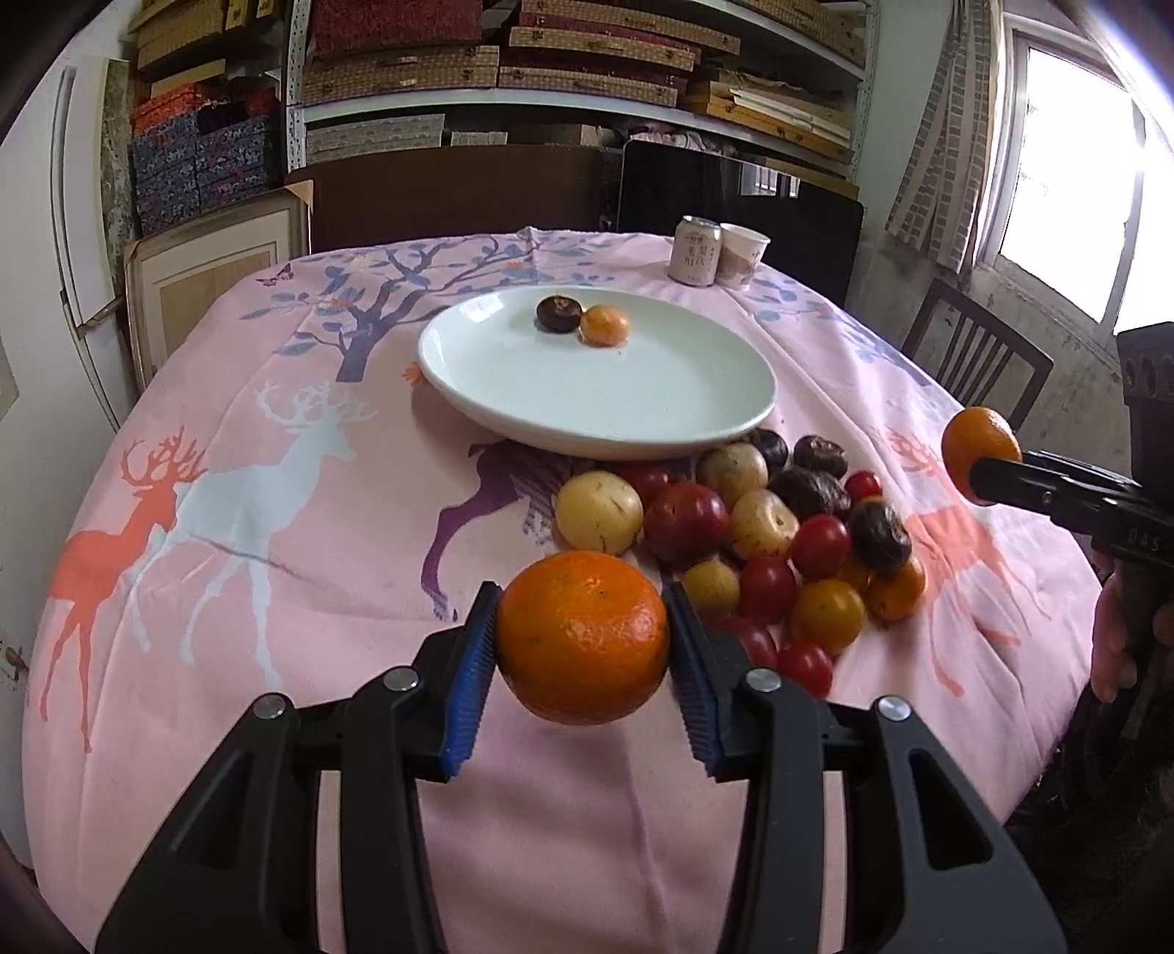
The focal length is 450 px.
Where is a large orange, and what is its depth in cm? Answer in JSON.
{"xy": [580, 621], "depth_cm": 9.4}
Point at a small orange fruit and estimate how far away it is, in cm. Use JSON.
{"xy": [963, 439], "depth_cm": 14.4}
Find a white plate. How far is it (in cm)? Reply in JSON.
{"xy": [682, 385], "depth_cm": 33.0}
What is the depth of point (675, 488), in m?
0.21
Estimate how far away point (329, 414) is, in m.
0.28
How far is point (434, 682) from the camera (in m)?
0.08
